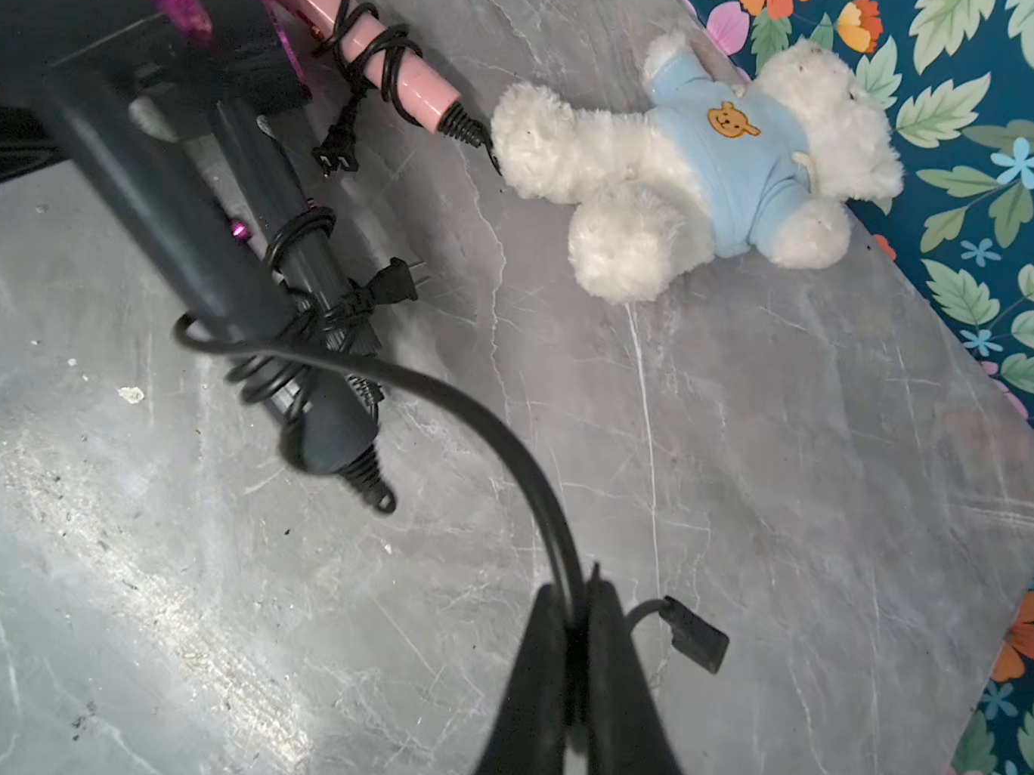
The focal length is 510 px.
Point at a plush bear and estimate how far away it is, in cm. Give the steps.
Location: (721, 174)
Endpoints: (519, 192), (887, 123)
Span in the image = √((887 - 519)² + (192 - 123)²) = 374 px
Actual span ≈ 28.0 cm
Distance = focal length × actual span / span in the image = 510 × 28.0 / 374 = 38.2 cm
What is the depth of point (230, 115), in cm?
30.8
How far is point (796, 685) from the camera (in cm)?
39.8
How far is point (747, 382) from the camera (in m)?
0.43
